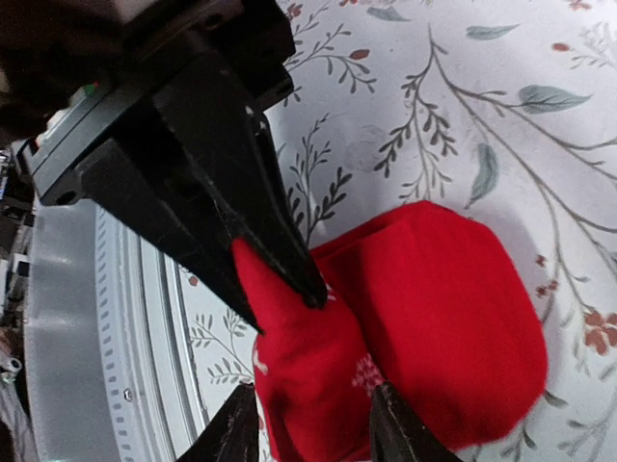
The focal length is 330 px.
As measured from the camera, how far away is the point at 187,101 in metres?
0.073

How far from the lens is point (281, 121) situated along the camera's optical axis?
172 millimetres

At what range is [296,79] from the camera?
0.174 m

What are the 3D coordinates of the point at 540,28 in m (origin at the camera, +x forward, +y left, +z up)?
(0.103, -0.104, 0.091)

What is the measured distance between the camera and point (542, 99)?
0.100 metres

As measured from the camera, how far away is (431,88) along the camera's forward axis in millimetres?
128

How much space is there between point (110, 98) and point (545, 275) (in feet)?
0.467

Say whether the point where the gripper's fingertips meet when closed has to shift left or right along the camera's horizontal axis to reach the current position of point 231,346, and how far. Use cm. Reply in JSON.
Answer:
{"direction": "left", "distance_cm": 4.0}

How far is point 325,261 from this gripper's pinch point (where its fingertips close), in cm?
5.1

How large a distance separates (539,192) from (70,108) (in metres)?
0.153

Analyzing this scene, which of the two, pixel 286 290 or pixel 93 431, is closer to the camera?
pixel 286 290

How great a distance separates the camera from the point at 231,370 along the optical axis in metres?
0.151

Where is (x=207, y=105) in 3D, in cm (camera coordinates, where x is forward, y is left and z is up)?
(7.4, 2.5, 3.0)

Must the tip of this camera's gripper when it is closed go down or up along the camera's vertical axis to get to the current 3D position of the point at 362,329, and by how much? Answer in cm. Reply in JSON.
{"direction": "up", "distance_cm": 1.7}

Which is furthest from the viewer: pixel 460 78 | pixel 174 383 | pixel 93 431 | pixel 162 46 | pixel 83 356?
pixel 83 356

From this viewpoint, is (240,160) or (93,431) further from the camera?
(93,431)

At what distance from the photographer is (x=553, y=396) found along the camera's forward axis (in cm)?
7.8

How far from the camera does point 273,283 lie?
9.1 cm

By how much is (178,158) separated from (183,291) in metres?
0.117

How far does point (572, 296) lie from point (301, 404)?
9.4 cm

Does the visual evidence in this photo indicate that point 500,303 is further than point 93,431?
No

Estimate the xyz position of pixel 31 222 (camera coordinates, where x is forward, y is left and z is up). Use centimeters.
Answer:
(54.6, 61.8, 1.4)

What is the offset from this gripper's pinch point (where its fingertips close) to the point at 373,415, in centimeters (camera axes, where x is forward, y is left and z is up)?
(-0.7, -1.8, -0.3)

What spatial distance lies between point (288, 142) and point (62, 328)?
0.354 m

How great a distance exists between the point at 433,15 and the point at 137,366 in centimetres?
28.2

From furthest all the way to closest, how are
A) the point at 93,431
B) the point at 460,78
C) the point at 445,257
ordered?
the point at 93,431 → the point at 460,78 → the point at 445,257

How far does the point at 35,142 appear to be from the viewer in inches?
2.93
